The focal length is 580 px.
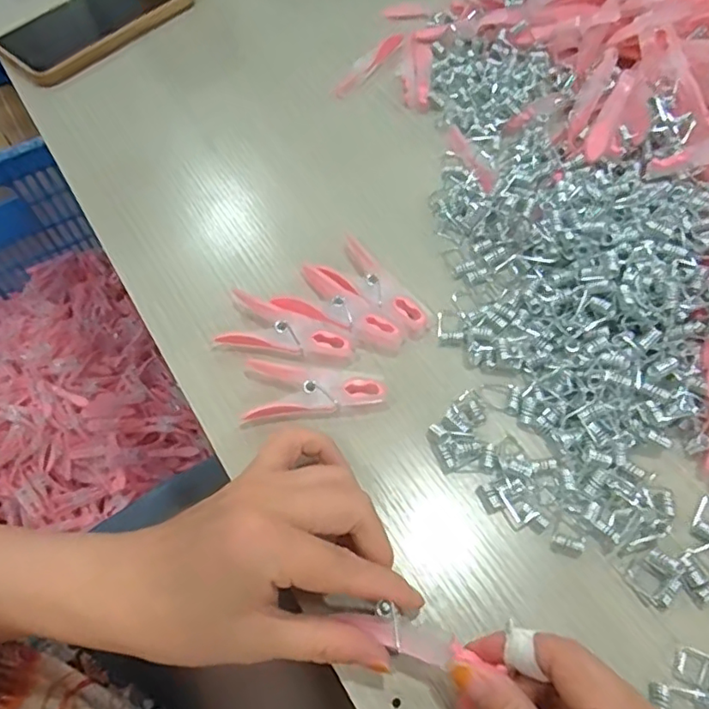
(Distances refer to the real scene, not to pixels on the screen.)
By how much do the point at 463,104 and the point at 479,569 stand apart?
32.5 centimetres

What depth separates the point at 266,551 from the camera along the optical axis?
0.753 ft

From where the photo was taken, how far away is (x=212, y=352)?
0.341 m

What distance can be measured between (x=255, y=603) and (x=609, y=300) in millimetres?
240

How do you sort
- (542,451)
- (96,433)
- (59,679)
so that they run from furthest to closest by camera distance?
(96,433), (59,679), (542,451)

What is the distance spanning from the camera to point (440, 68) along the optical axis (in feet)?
1.476

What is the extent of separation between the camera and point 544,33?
1.463 ft

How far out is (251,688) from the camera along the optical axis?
412 millimetres

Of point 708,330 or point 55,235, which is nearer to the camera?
point 708,330

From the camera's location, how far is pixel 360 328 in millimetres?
333

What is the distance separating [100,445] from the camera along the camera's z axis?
81.7 centimetres

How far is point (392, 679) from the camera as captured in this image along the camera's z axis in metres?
0.258

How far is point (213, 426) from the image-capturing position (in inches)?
12.63

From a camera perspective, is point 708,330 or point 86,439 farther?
point 86,439

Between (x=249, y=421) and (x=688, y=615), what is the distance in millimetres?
232

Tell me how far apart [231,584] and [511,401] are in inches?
6.81

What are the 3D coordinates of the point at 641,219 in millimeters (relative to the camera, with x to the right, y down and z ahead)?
(172, -81, 349)

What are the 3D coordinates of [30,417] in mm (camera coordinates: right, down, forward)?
(-463, 90, 833)

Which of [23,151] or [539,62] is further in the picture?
[23,151]

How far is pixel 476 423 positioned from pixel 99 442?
688 millimetres

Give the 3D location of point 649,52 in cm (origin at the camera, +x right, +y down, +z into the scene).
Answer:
(20.9, -21.4, 41.3)

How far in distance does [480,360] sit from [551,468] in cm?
7.1

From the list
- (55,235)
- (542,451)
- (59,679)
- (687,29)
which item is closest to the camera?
(542,451)
